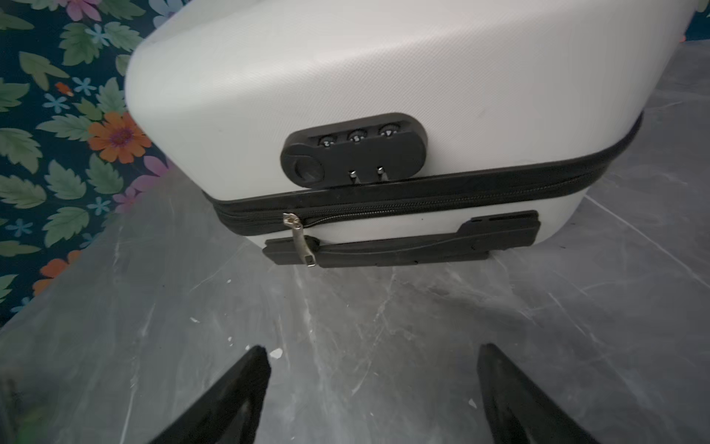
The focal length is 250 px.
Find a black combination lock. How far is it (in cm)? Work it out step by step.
Pixel: (368, 150)
Opposite edges: (280, 160), (426, 142)
Apparent span = √((426 − 280)² + (160 − 142)²) = 147 px
True span ≈ 7.6 cm
Distance = focal length × true span ÷ apparent span = 250 × 7.6 ÷ 147 = 12.9 cm
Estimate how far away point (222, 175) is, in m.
0.16
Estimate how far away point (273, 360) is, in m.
0.24
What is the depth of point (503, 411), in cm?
7.8
